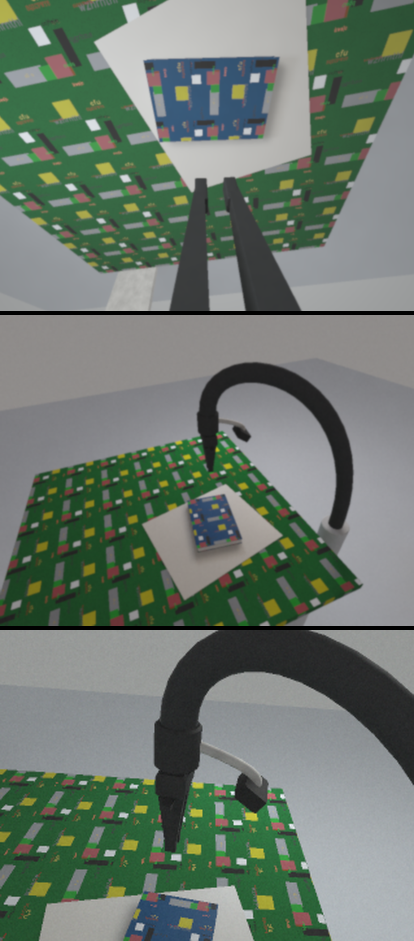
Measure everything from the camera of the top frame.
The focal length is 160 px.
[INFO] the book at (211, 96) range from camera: 307 millimetres.
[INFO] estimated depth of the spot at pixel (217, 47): 283 millimetres.
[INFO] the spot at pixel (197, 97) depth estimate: 306 millimetres.
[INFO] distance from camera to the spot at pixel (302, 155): 423 millimetres.
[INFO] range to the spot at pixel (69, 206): 492 millimetres.
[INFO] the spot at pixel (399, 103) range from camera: 1333 millimetres.
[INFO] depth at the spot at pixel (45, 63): 283 millimetres.
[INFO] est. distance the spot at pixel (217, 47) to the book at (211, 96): 81 millimetres.
